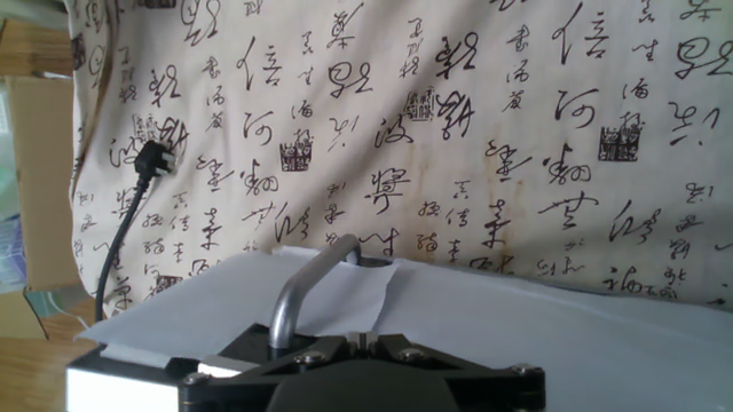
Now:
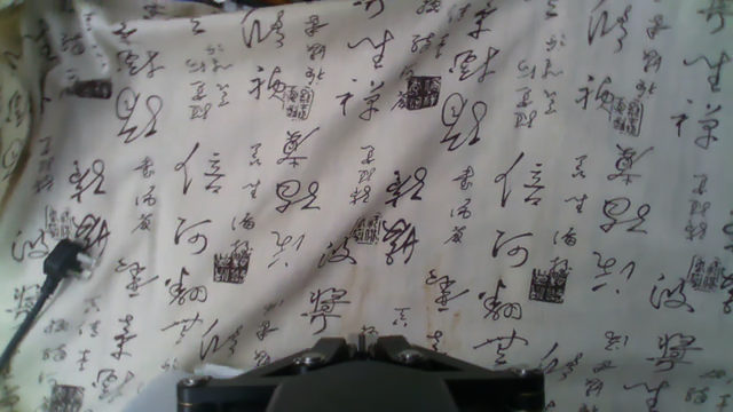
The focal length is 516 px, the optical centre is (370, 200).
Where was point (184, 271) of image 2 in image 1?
[255, 163]
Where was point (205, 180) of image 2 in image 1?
[265, 74]
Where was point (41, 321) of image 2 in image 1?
[139, 216]
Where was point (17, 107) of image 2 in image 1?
[94, 13]
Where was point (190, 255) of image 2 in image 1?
[259, 147]
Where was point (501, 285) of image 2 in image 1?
[566, 149]
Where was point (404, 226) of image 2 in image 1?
[459, 98]
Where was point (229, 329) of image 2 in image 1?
[298, 210]
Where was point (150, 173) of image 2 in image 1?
[216, 73]
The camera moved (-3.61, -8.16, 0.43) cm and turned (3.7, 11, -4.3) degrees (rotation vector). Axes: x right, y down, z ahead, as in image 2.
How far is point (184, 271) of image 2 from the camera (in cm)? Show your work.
Match in image 1: (255, 163)
Lens distortion: small
With the camera's turn undone = (255, 163) rotated by (-3.7, -11, 4.3) degrees = (148, 182)
Shift in y = 182 - 271 = -89 px
Pixels from centre = 182 - 200 = -18 px
Depth = (focal length · move down - pixels from centre · move ahead) / shift = (516 · (-8.16) - (-18) · 0.43) / (-89) = (-4210.56 - (-7.74)) / (-89) = -4202.82 / (-89) = 47.2 cm
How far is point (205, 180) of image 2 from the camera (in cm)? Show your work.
Match in image 1: (265, 74)
Lens distortion: small
With the camera's turn undone = (265, 74) rotated by (-3.7, -11, 4.3) degrees = (168, 91)
Shift in y = 91 - 180 = -89 px
Pixels from centre = 91 - 200 = -109 px
Depth = (focal length · move down - pixels from centre · move ahead) / shift = (516 · (-8.16) - (-109) · 0.43) / (-89) = (-4210.56 - (-46.87)) / (-89) = -4163.69 / (-89) = 46.8 cm
